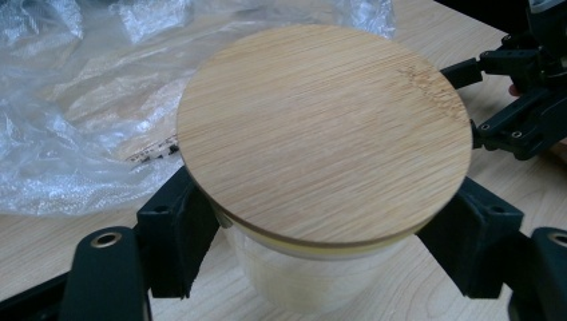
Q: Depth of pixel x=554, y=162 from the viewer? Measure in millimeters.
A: 271 mm
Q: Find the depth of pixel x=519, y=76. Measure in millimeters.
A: 246 mm
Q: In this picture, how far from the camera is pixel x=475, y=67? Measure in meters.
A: 0.276 m
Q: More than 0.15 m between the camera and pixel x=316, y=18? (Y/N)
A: Y
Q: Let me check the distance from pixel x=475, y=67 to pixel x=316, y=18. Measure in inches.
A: 7.5 in
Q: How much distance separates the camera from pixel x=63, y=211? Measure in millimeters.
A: 221 mm
